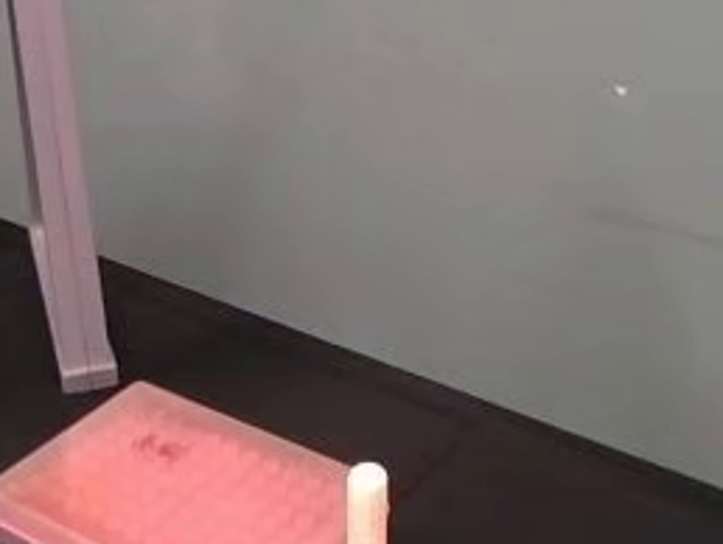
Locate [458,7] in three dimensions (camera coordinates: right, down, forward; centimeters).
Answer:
(6.4, -17.8, 75.9)

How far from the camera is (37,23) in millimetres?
468

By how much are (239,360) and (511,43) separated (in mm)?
324

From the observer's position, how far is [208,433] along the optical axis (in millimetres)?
400

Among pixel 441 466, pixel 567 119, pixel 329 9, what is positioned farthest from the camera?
pixel 329 9

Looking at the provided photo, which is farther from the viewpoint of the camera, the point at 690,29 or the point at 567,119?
the point at 567,119

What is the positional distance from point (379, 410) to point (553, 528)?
10.4 centimetres

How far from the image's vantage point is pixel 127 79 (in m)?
0.96

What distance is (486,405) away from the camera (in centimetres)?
51.5

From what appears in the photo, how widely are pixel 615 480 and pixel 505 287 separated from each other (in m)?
0.37

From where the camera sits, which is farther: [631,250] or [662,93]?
[631,250]

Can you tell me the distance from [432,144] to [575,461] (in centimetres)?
38.0

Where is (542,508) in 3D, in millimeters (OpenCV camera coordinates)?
(73, 97, 450)

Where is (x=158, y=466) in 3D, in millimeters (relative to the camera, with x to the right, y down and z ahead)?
(-72, 69, 383)

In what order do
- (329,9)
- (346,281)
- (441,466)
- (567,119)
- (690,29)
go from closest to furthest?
(441,466) < (690,29) < (567,119) < (329,9) < (346,281)

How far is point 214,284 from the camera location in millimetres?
1005

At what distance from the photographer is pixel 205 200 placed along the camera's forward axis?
96.7 cm

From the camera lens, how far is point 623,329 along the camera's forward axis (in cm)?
78.7

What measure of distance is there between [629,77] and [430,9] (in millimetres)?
147

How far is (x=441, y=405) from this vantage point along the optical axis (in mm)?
514

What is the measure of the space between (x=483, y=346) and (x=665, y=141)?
0.23m

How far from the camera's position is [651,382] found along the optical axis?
792 millimetres
